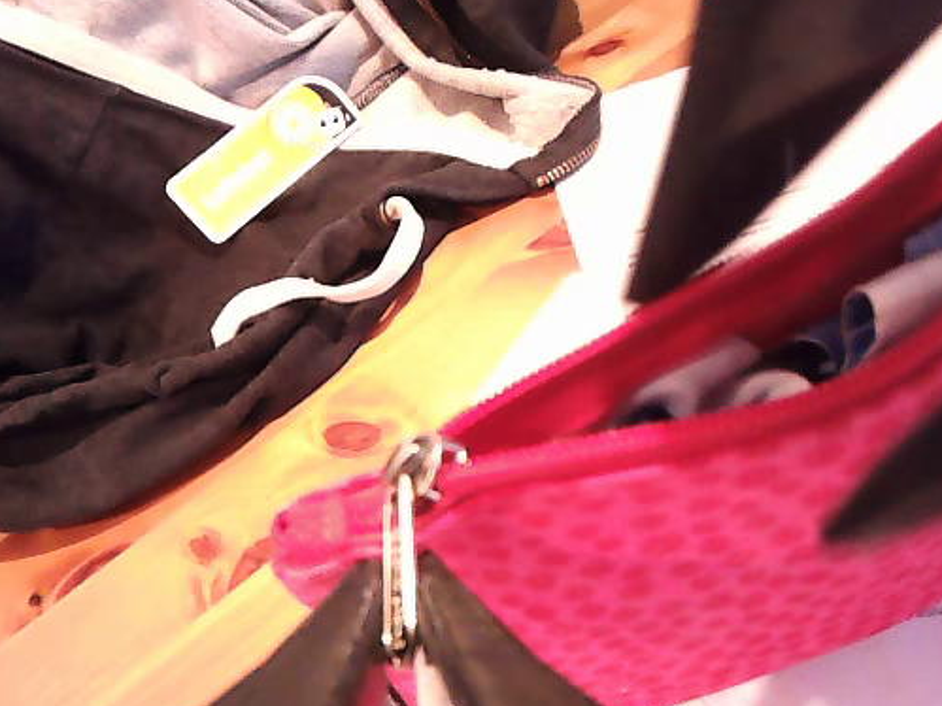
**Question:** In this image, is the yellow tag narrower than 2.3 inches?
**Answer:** Yes.

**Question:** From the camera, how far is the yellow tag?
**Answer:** I'd estimate 16.3 inches.

